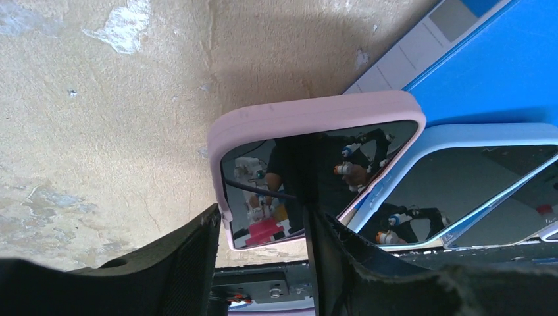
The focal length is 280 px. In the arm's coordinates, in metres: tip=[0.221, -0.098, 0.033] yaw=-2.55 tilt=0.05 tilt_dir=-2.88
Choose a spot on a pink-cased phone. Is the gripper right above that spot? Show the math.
Pink-cased phone: at (256, 123)
Going straight down, the gripper lands at: (268, 208)
Gap right in the image: about -0.002 m
Gap up in the image: about 0.067 m
Image right, in the arm's axes = (cos(yaw), sin(yaw)) = (cos(-2.55), sin(-2.55)) = (-0.830, -0.558)
Image up, in the arm's axes = (-sin(yaw), cos(yaw)) = (0.558, -0.830)
Move = gap right * image right + gap up * image up = -0.002 * (-0.830, -0.558) + 0.067 * (0.558, -0.830) = (0.039, -0.054) m
Goal = tip + move = (0.221, -0.098) + (0.039, -0.054) = (0.260, -0.152) m
Distance to move = sqrt(0.039^2 + (-0.054)^2) = 0.067 m
Lined up (within 0.02 m)? 0.067 >= 0.02, so no
